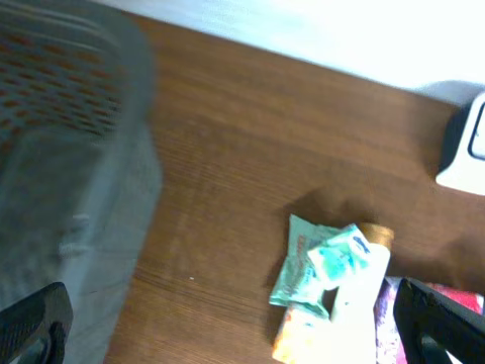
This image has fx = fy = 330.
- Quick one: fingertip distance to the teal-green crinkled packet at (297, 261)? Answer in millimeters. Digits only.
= 368
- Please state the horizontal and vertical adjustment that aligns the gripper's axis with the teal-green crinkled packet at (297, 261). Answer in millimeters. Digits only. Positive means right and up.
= 85, -220
